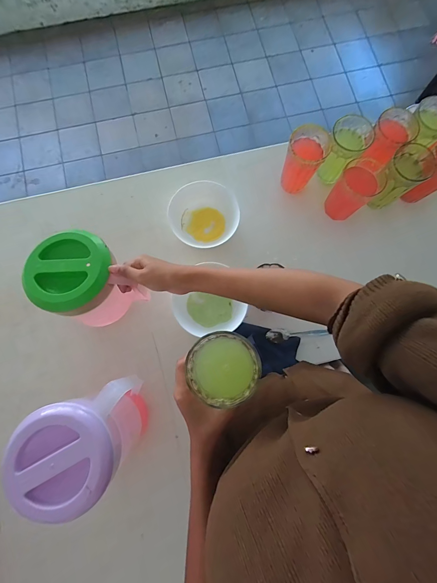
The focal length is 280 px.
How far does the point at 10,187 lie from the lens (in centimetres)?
154.1

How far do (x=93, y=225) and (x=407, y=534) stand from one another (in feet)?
2.25

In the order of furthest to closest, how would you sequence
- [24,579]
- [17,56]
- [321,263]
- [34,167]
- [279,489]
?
[17,56], [34,167], [321,263], [24,579], [279,489]

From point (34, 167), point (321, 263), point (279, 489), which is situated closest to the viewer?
point (279, 489)

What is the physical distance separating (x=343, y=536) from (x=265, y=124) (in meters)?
1.90

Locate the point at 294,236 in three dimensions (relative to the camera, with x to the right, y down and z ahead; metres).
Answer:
(0.194, -0.141, 0.726)

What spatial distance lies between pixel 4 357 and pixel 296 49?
2230mm

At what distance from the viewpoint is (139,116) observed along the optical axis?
162.5 cm

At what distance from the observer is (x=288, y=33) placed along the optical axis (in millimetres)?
1799

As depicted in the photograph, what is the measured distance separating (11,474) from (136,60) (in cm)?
213.8

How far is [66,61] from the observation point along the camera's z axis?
173.8 cm

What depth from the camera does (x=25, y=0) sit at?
5.353 feet

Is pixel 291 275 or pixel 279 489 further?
pixel 291 275

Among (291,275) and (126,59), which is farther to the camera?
(126,59)

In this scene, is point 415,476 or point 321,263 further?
point 321,263

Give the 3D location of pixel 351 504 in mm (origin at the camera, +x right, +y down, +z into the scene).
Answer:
(88, 141, 188)

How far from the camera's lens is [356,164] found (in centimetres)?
56.4

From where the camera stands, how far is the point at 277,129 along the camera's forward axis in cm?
168.9

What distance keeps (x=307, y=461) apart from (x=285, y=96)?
199.9cm

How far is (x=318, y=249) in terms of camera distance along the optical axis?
2.490ft

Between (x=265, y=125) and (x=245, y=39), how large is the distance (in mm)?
645

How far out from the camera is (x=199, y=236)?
62.5 centimetres

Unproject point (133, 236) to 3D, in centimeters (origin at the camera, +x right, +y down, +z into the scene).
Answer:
(-18.9, -12.3, 63.2)
